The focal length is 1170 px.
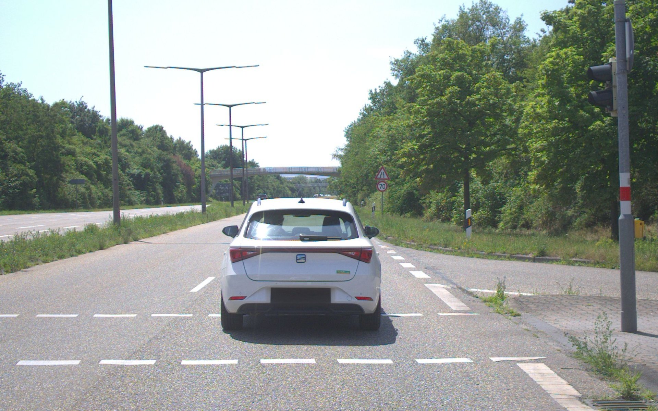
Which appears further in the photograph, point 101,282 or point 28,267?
point 28,267

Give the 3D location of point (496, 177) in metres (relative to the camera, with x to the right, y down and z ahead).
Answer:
(6.32, -0.88, 43.75)

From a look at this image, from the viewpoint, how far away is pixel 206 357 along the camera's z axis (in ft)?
36.7

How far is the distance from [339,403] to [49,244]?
720 inches

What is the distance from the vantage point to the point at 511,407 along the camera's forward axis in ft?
27.5

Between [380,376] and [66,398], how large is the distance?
2.61m

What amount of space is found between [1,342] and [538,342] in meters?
5.38

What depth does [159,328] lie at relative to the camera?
12944mm

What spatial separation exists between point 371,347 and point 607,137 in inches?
880

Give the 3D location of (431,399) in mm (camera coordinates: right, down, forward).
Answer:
(767, 1440, 8594)

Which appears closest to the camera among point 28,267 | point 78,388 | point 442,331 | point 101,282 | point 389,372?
point 78,388

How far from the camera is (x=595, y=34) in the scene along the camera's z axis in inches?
1347

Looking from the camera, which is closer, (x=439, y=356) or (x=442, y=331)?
(x=439, y=356)

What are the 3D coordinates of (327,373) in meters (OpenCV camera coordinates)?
(0.00, 1.44, 9.87)

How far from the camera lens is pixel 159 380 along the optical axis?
9.38 metres

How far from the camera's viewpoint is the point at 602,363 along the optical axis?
988 cm

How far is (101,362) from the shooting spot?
33.9ft

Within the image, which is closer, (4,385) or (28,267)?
(4,385)

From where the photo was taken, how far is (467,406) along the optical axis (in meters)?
8.36

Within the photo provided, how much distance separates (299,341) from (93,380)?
2.84 metres

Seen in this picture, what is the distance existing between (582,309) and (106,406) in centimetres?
793

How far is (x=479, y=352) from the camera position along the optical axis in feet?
36.7

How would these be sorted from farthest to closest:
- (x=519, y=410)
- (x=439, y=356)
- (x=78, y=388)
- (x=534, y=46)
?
(x=534, y=46)
(x=439, y=356)
(x=78, y=388)
(x=519, y=410)
